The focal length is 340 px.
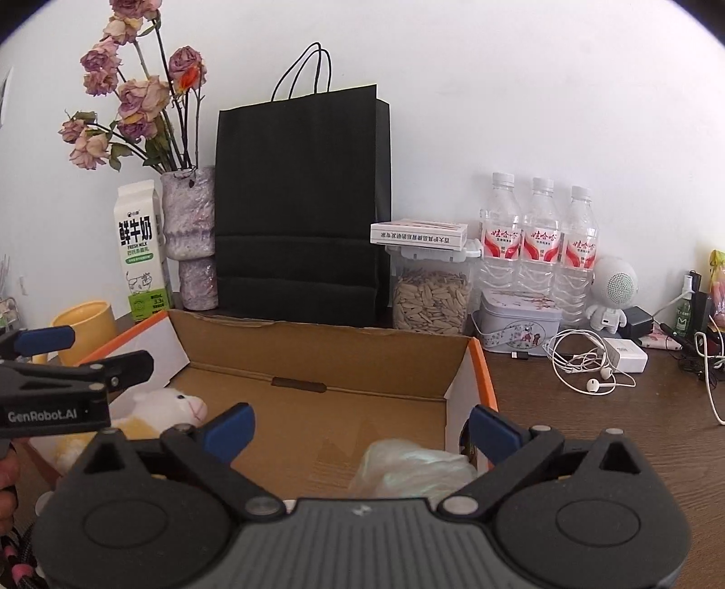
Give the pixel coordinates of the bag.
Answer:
(408,467)

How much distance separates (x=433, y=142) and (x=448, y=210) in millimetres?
108

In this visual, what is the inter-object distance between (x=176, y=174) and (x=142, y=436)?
0.415 metres

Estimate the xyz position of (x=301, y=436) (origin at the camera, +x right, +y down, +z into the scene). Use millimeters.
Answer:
(-52, 91, 266)

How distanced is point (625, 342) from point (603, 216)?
0.202 m

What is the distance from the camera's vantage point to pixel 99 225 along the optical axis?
2.154 feet

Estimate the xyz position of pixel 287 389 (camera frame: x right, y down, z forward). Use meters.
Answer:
(-0.075, 0.062, 0.326)

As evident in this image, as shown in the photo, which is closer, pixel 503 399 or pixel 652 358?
pixel 503 399

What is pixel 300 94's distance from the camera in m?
0.442

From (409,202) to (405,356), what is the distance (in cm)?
29.0

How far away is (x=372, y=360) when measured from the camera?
30.5cm

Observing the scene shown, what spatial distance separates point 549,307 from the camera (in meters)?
0.381

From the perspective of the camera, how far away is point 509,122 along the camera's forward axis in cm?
40.0

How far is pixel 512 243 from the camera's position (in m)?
0.427

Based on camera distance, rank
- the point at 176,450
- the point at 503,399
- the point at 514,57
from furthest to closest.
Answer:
the point at 514,57 > the point at 503,399 > the point at 176,450

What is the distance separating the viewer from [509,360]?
0.386 meters

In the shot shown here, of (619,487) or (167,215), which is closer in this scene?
(619,487)

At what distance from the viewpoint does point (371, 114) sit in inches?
13.55
